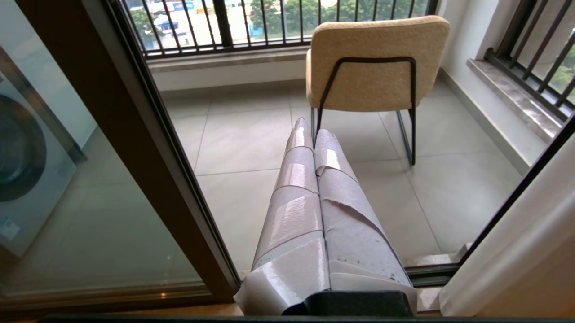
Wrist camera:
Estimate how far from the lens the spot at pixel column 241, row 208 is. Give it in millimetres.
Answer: 1449 mm
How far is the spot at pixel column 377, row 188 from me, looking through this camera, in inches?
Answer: 58 in
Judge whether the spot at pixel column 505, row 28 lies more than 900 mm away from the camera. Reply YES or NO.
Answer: YES
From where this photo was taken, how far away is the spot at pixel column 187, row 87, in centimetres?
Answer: 212 cm
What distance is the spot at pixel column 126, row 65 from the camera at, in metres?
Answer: 0.38 m
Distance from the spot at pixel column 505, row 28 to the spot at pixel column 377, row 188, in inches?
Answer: 48 in
